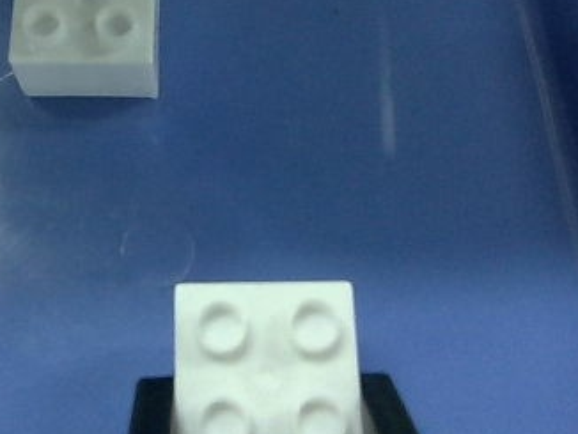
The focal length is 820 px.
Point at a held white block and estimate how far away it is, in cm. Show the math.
Location: (266, 376)
Endpoints: (174, 379), (358, 377)
Size in pixels = sqrt((358 - 174)^2 + (379 - 377)^2) = 184 px
True size ≈ 3.1 cm
Depth = focal length * true size / size in pixels = 820 * 3.1 / 184 = 13.8 cm
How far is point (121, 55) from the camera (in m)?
0.179
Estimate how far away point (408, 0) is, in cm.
20.8
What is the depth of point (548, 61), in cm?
20.2
